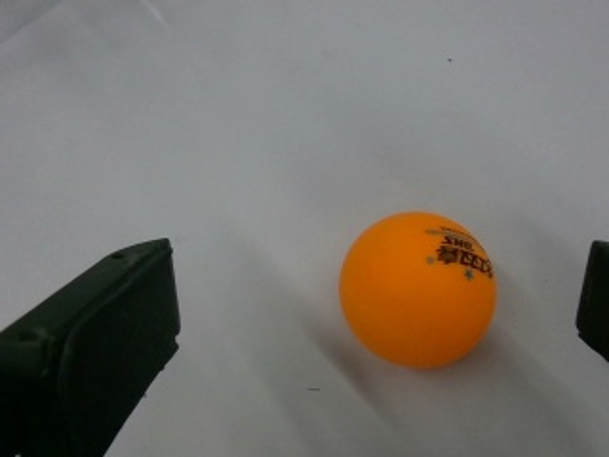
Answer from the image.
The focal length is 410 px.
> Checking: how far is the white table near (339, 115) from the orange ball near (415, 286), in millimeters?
approx 88 mm
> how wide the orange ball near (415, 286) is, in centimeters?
Around 3.8 cm, I'd say.
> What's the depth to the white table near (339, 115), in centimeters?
15.6 cm or so.
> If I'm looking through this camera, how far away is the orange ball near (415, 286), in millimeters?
Maybe 90 mm.
